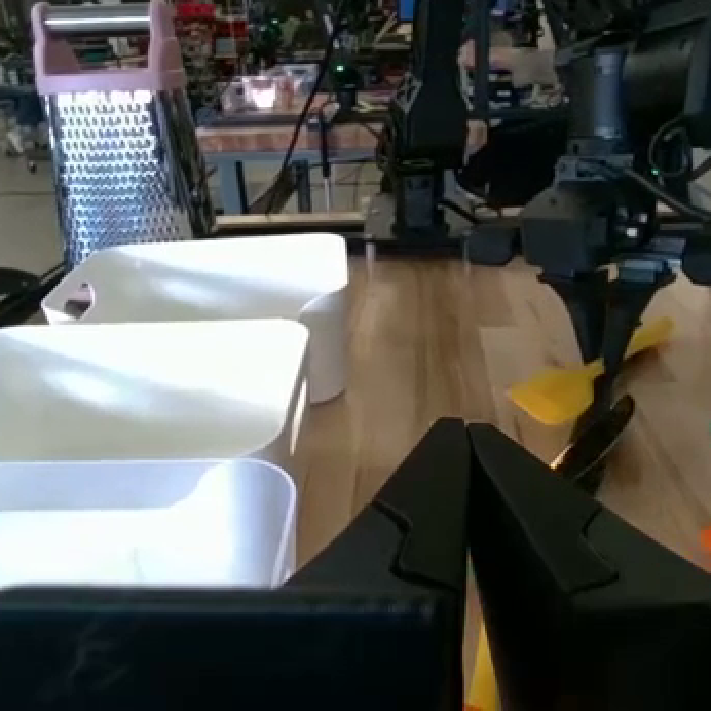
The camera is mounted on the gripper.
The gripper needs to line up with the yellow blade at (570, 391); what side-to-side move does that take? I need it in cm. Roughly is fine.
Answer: Roughly 10 cm to the right.
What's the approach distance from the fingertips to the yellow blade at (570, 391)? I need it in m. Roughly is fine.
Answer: Something like 0.30 m.
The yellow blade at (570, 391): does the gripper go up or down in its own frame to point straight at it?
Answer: You'd move down.
